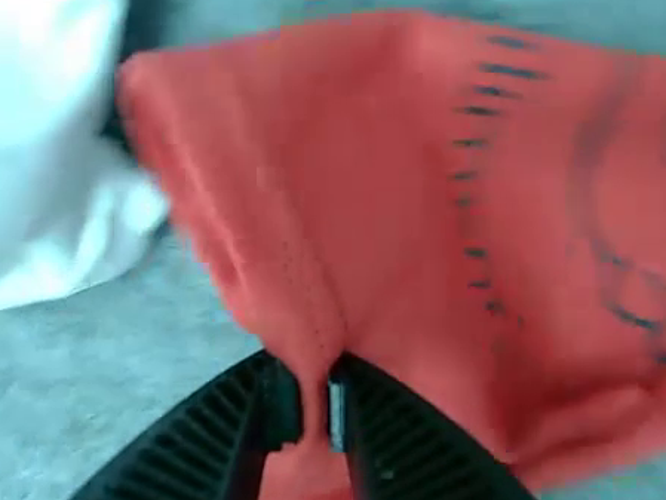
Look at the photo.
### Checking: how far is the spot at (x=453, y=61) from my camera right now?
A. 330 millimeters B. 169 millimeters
B

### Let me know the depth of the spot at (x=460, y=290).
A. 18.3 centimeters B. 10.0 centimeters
A

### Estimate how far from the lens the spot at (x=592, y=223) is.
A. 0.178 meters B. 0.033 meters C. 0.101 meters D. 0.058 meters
A

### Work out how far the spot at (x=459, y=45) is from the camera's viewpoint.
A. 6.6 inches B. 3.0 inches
A

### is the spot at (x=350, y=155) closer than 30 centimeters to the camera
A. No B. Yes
B

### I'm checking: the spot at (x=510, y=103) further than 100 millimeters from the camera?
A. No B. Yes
B

